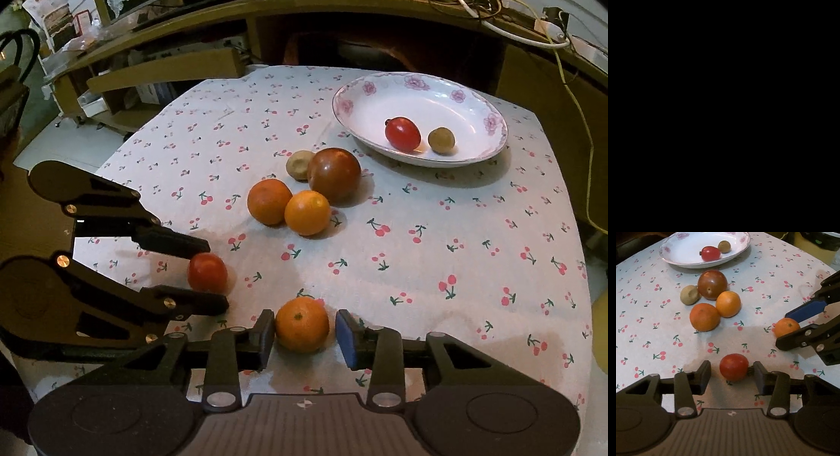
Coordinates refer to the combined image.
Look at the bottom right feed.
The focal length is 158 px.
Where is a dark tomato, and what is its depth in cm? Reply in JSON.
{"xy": [712, 284], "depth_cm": 20.0}
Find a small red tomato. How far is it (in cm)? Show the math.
Position in the image: (734, 367)
Opposite edges: (719, 367), (748, 367)
Apparent size = 748 - 719 = 29 px
Actual size ≈ 2.8 cm
Depth = focal length * actual size / apparent size = 158 * 2.8 / 29 = 15.3 cm
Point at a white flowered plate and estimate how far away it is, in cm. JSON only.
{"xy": [679, 255], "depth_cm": 28.0}
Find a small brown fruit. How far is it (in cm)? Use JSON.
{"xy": [724, 246], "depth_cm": 26.6}
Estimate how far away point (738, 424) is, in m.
0.050
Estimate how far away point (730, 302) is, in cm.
18.7
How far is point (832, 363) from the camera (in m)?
0.102
